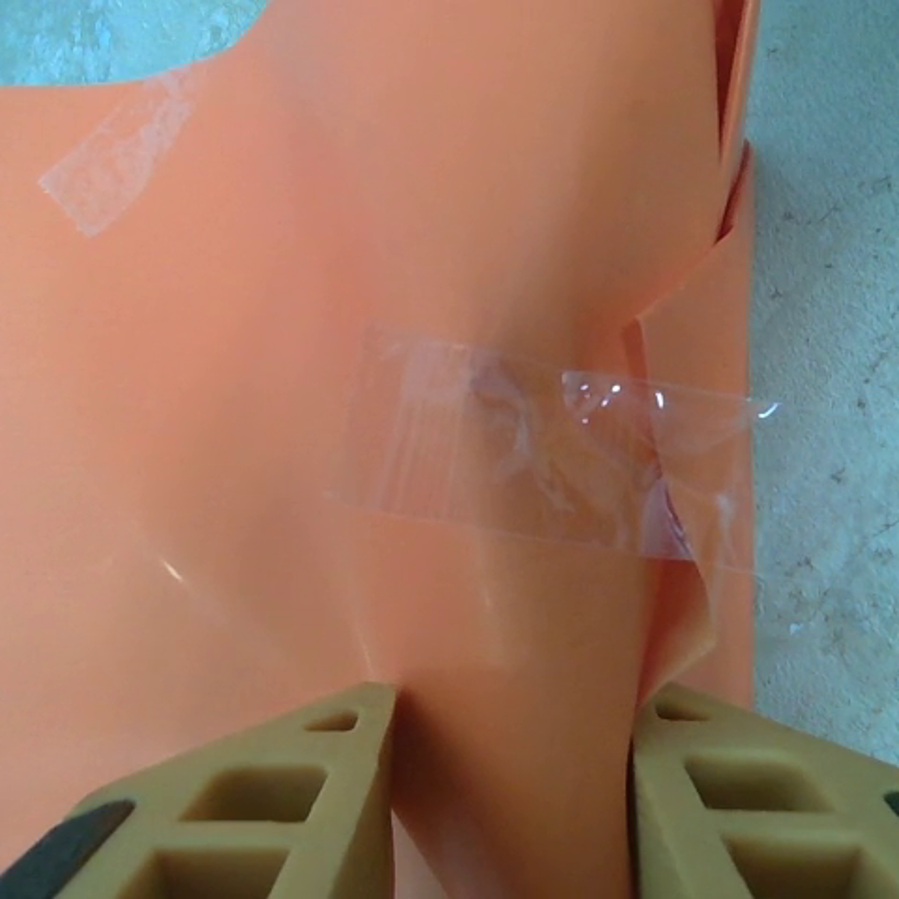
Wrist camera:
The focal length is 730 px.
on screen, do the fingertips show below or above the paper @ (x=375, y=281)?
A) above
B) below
B
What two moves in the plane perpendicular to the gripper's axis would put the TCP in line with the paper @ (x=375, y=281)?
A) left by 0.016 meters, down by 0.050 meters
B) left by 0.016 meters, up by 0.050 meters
B
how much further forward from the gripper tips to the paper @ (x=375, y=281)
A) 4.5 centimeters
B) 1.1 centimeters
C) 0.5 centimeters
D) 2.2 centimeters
D
